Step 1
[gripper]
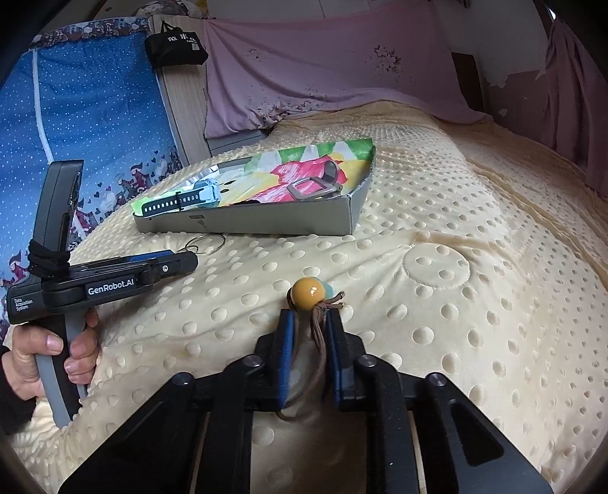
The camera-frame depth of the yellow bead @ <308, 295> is 4.7 inches.
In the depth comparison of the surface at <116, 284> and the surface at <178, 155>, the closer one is the surface at <116, 284>.
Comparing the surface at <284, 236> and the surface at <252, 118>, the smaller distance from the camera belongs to the surface at <284, 236>.
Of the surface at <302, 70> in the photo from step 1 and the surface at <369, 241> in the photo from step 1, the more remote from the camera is the surface at <302, 70> in the photo from step 1.
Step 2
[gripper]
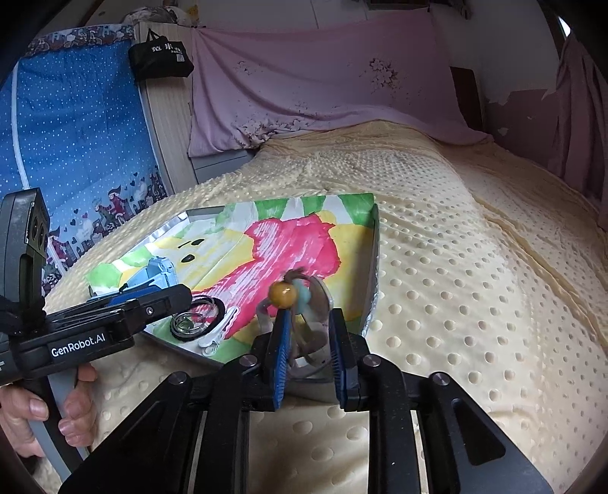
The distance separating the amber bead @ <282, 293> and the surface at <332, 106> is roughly 52.1 inches.
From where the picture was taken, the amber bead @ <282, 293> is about 5.4 inches away.
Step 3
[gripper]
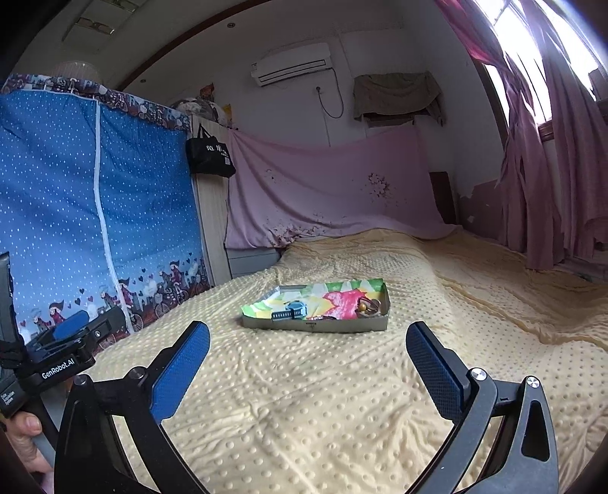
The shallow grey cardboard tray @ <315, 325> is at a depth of 19.4 inches.
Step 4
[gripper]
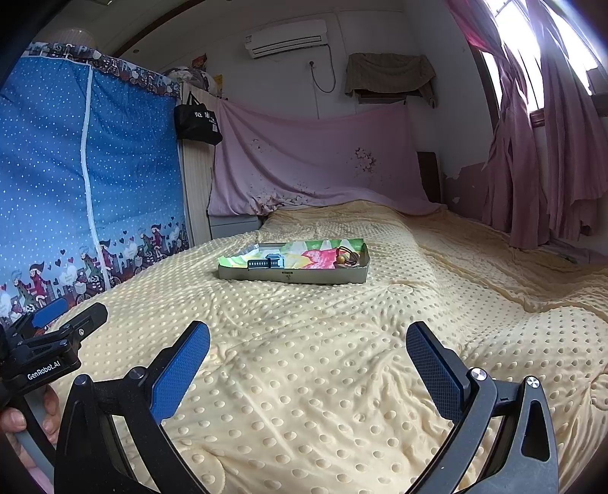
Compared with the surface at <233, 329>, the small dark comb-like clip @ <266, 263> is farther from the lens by 6.9 inches.
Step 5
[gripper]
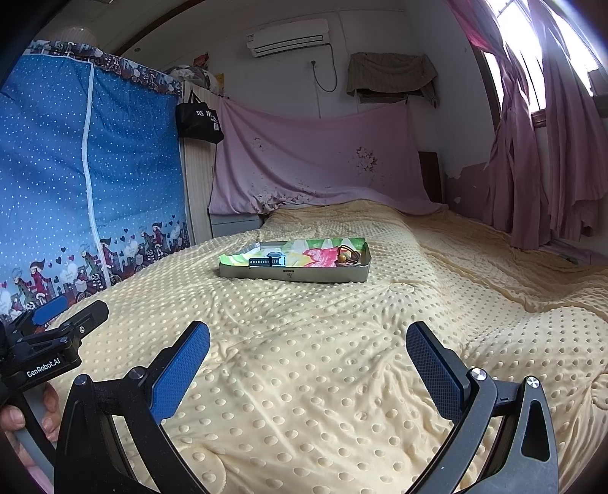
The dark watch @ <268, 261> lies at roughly 20.0 inches from the camera.
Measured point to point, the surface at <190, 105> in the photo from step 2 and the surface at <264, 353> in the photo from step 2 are 67.8 inches apart.
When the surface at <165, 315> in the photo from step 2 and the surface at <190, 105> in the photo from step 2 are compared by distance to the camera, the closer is the surface at <165, 315> in the photo from step 2.
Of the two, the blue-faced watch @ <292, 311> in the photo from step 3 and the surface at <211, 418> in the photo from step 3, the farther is the blue-faced watch @ <292, 311> in the photo from step 3.
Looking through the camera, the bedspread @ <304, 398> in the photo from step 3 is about 11.3 inches away.
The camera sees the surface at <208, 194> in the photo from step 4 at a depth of 67.5 inches.
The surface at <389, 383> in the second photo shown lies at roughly 2.5 inches from the camera.
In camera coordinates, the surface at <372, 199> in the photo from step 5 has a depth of 57.2 inches.
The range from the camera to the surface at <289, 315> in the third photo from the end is 20.2 inches.
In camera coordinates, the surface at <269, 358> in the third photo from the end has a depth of 15.7 inches.
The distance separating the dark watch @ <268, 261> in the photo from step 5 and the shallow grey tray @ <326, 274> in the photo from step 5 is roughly 5.2 inches.
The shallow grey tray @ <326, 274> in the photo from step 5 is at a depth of 18.8 inches.
